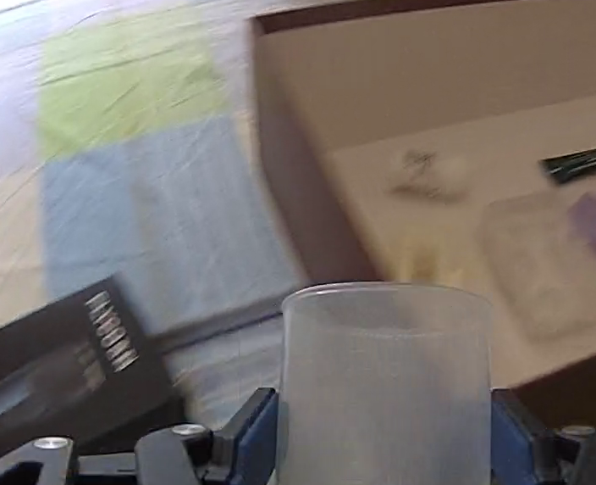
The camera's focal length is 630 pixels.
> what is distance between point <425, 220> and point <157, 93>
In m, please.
0.226
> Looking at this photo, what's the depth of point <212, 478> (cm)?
9.6
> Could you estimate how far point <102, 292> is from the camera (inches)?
11.7
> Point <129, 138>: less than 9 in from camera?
No.
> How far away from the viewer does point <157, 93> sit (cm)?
46.3
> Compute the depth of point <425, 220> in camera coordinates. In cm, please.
37.8
